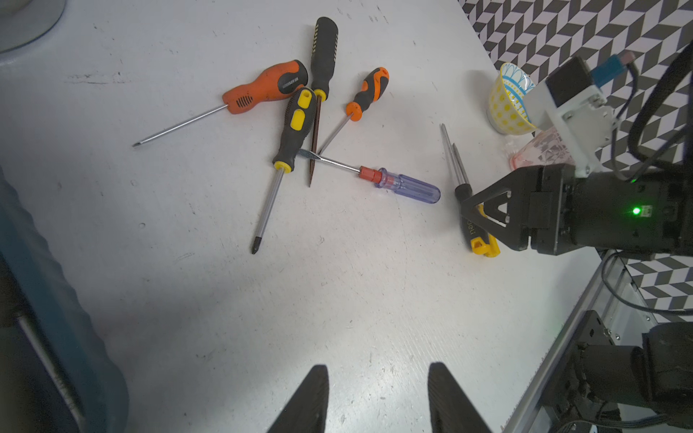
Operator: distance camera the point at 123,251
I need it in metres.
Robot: approx. 0.157m
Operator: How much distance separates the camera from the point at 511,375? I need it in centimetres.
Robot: approx. 27.6cm
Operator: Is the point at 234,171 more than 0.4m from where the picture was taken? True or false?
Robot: false
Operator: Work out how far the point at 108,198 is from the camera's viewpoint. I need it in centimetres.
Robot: approx. 16.2cm
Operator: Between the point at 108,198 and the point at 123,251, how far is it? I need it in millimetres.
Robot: approx. 37mm
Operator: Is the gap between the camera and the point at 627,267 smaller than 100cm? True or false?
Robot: true
